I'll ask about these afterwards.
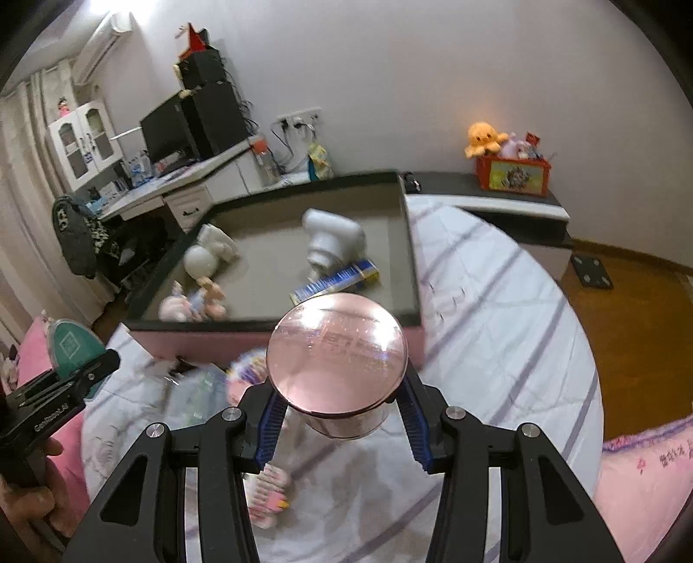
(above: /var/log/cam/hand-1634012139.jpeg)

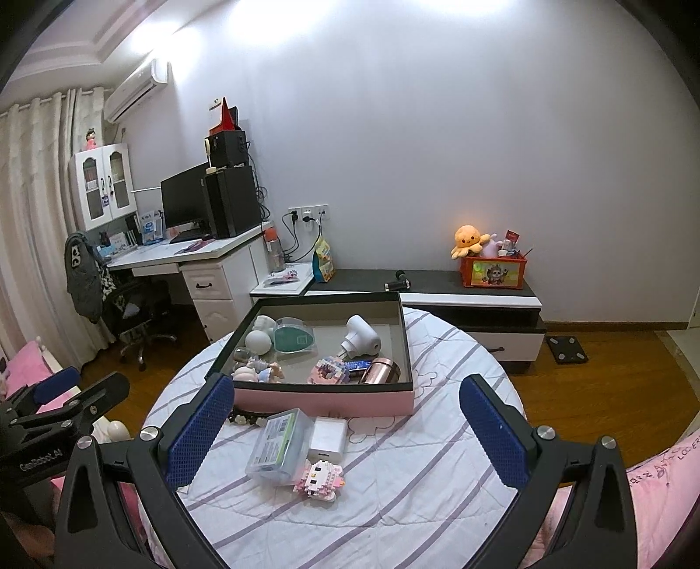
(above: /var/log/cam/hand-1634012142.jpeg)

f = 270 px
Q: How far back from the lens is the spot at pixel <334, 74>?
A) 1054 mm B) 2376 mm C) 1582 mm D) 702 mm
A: A
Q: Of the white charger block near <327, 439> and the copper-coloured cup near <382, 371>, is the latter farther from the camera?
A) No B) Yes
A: B
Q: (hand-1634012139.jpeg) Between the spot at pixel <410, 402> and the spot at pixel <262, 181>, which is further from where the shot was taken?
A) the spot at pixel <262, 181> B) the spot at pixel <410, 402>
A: A
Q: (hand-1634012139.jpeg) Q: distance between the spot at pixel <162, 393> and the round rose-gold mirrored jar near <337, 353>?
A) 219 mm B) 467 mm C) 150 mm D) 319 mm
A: A
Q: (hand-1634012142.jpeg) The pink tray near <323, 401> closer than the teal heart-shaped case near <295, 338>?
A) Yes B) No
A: A
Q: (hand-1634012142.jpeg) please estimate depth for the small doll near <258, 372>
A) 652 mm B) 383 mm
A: B
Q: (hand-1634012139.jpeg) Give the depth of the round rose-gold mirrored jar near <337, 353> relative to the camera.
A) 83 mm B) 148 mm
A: A
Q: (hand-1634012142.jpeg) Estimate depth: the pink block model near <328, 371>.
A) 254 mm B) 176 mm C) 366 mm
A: C
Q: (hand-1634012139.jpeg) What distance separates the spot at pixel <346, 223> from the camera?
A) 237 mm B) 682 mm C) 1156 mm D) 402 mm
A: A
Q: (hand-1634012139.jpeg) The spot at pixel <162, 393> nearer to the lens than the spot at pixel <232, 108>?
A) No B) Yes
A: B
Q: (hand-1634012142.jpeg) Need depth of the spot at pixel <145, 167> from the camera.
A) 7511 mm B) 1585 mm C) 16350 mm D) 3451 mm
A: B
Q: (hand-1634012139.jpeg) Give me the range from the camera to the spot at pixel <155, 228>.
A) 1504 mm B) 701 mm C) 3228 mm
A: A
